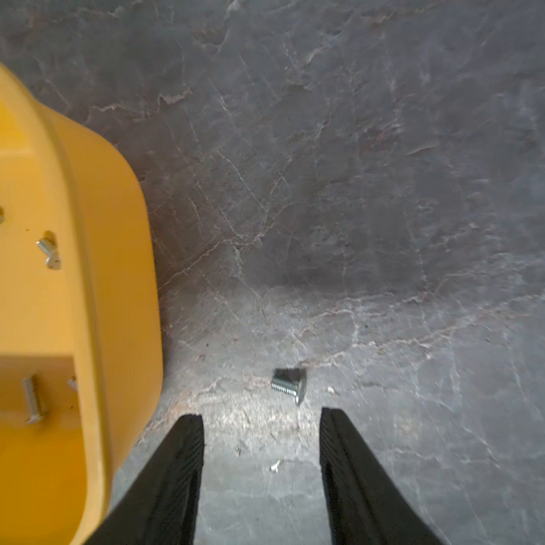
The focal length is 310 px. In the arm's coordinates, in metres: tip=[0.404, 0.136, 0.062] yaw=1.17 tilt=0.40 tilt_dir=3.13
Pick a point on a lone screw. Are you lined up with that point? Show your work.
Lone screw: pixel (288, 381)
Where the gripper would land: (280, 367)
Error right in the image: about 0.005 m
Error up in the image: about -0.006 m
Image right, in the arm's axes = (cos(yaw), sin(yaw)) = (cos(1.17), sin(1.17)) = (0.390, 0.921)
Image up, in the arm's axes = (-sin(yaw), cos(yaw)) = (-0.921, 0.390)
Move = error right * image right + error up * image up = 0.005 * (0.390, 0.921) + (-0.006) * (-0.921, 0.390) = (0.007, 0.002) m
New position = tip + move = (0.404, 0.136) + (0.007, 0.002) = (0.411, 0.138) m
Length of the move = sqrt(0.007^2 + 0.002^2) = 0.007 m
Lined up (within 0.02 m)? 0.007 < 0.02, so yes
